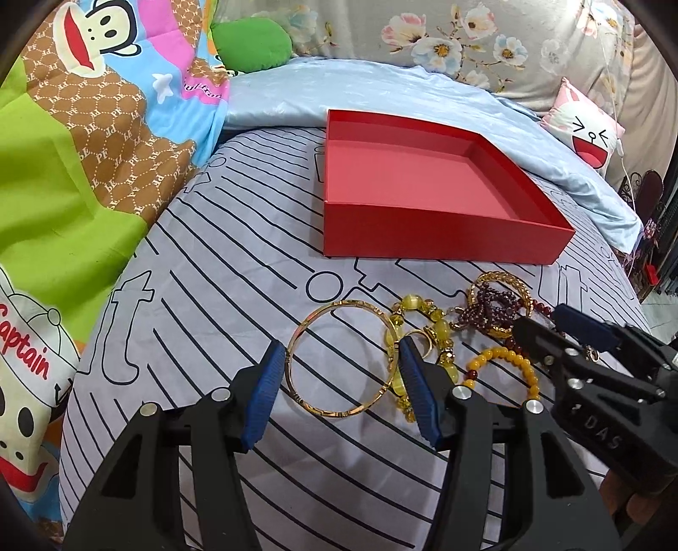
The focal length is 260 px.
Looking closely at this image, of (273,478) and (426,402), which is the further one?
(273,478)

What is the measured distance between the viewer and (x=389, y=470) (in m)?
0.108

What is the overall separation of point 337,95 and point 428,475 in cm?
54.5

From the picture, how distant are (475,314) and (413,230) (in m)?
0.072

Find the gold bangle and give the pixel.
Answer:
(343, 358)

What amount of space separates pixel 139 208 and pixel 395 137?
34.5 centimetres

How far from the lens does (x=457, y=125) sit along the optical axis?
14.94 inches

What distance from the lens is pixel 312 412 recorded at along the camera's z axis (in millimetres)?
127

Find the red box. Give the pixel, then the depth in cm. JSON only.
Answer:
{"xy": [423, 221], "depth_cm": 16.7}

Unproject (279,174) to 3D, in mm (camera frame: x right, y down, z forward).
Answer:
(-67, -112, 270)

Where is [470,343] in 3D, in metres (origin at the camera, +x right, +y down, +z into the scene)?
(0.090, 0.047, 0.159)

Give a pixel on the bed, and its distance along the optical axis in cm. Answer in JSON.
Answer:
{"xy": [220, 271], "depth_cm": 18.0}

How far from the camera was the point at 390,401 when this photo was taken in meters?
0.133

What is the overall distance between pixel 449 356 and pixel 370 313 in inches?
2.32

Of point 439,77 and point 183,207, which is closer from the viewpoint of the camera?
point 183,207

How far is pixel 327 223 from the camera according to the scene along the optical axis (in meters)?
0.168

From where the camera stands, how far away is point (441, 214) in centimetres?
16.1

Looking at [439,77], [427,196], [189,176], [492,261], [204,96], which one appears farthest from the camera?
[439,77]

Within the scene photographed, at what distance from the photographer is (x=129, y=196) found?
0.685 ft

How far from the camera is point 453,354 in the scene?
0.152 metres
